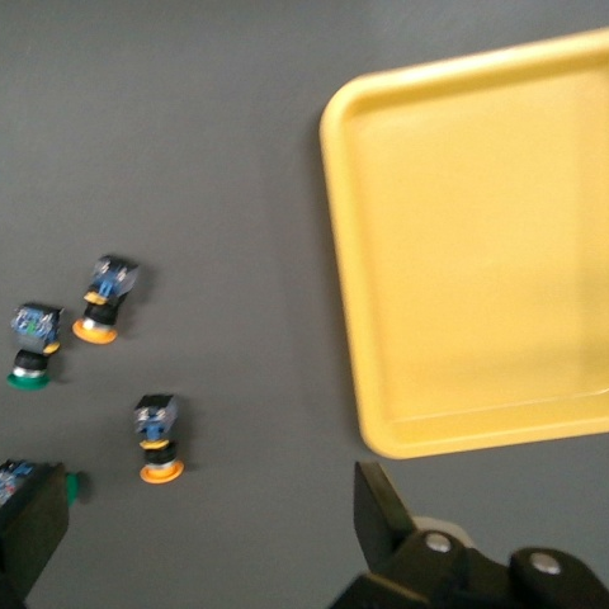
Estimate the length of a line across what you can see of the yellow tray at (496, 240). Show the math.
Actual size ≈ 33.5 cm
Edge pixels: (473, 55), (525, 442)
Size in the image = √((525 - 473)² + (442 - 55)²) = 390 px
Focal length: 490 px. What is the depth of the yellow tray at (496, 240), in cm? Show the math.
Distance = focal length × actual size / size in the image = 490 × 33.5 / 390 = 42.1 cm
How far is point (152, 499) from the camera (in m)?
0.513
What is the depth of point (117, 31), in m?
0.412
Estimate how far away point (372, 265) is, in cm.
43.9
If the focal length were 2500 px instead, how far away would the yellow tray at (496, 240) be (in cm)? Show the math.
Distance = focal length × actual size / size in the image = 2500 × 33.5 / 390 = 214.7 cm
